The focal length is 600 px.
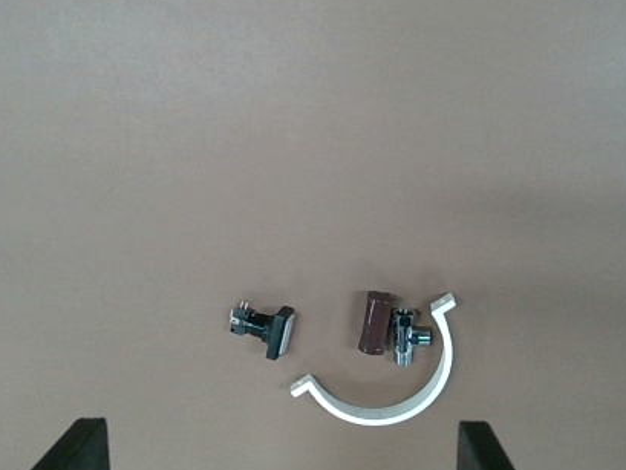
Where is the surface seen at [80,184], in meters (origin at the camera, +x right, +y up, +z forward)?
(-0.240, 0.052, 0.614)

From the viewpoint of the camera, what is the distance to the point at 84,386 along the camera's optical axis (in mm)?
663

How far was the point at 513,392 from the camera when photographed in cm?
63.5

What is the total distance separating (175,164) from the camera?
60.4cm

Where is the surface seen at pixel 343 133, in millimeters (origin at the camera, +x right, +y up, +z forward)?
(31, 100, 588)

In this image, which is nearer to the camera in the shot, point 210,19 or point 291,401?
point 210,19

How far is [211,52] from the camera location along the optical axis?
22.75 inches

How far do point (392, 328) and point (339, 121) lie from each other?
220 mm

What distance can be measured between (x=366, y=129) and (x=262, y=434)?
1.157ft

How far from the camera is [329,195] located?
0.602 m

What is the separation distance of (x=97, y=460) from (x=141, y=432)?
1.872 feet

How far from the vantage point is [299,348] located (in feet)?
2.096

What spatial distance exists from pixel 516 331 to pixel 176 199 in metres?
0.380

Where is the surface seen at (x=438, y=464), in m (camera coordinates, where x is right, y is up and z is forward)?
(0.140, -0.256, 0.659)

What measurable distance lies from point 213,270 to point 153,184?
0.108 metres

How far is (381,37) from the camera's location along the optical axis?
0.565 m

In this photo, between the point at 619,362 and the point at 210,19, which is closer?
the point at 210,19

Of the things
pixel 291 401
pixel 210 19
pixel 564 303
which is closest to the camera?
pixel 210 19

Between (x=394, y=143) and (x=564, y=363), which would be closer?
(x=394, y=143)

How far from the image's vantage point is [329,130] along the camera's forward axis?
1.928ft

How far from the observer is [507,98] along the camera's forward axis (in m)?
0.570

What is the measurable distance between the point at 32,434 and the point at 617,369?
65.2 centimetres

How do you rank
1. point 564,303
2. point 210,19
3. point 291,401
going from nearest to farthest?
1. point 210,19
2. point 564,303
3. point 291,401
